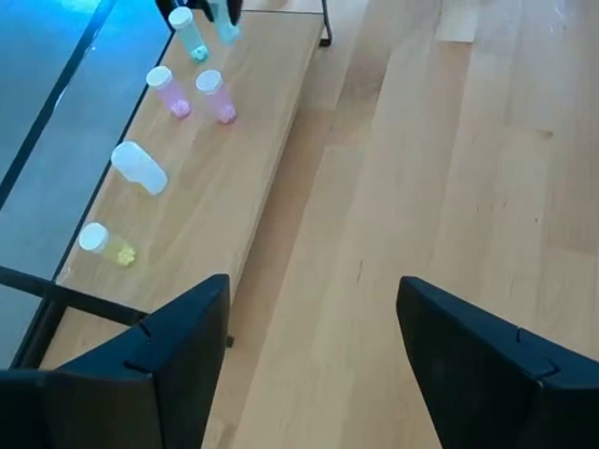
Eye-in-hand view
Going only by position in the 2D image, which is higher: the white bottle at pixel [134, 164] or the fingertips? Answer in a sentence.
In the 2D image, the white bottle at pixel [134, 164] appears higher than the fingertips.
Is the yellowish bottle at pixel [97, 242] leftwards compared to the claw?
Yes.
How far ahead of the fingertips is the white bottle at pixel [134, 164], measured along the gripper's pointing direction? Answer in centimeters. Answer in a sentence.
The along-axis distance from the fingertips to the white bottle at pixel [134, 164] works out to 29.9 centimeters.
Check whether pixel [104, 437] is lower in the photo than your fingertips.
Yes.
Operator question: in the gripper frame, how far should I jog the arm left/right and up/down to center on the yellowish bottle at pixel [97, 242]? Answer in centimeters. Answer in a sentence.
To center the yellowish bottle at pixel [97, 242] on the tool axis, the gripper moves 17.6 centimeters left and 8.2 centimeters down.
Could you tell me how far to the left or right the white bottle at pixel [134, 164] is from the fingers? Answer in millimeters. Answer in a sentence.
I need to move sideways to line up with the white bottle at pixel [134, 164], and the move is 154 millimeters left.
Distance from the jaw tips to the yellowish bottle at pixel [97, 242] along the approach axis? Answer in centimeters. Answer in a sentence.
Depth-wise, along the approach, the yellowish bottle at pixel [97, 242] lies in front of the fingers by 24.4 centimeters.
